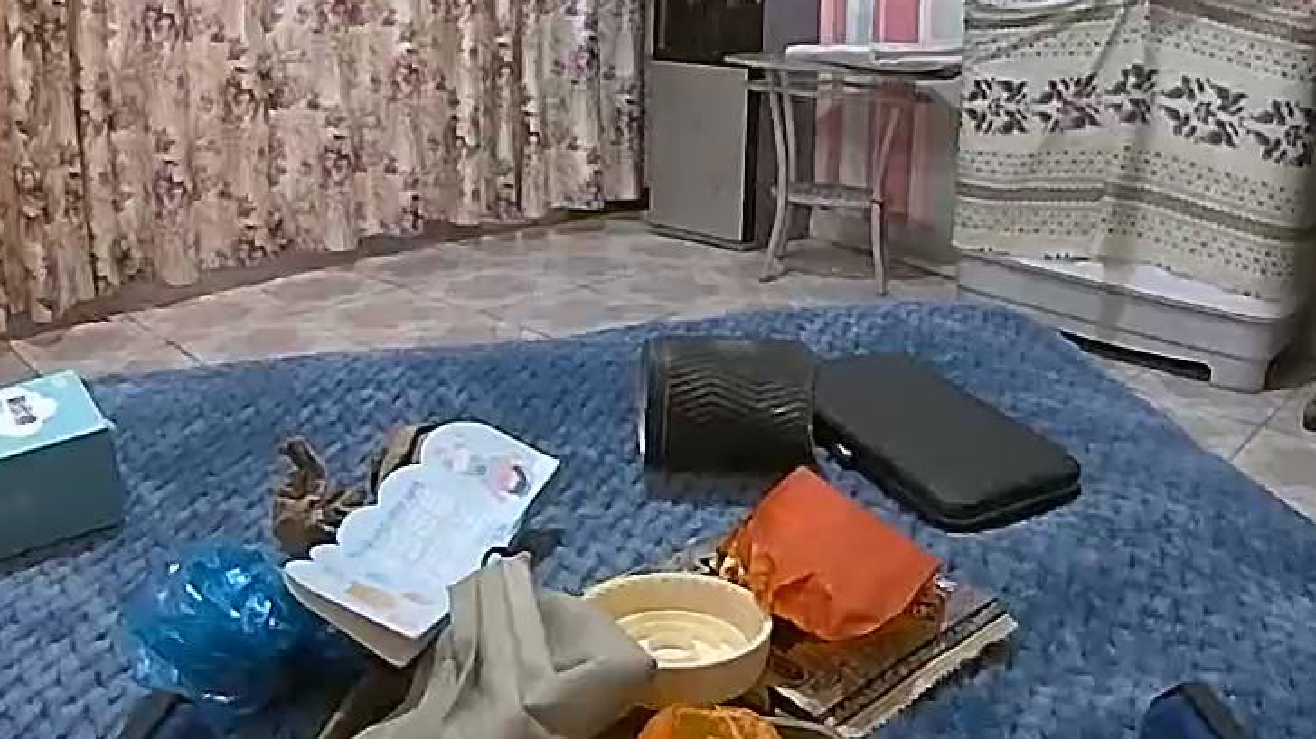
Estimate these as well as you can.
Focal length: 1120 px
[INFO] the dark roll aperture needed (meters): 0.072
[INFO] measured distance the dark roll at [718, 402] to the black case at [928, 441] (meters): 0.101
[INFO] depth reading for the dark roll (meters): 0.471
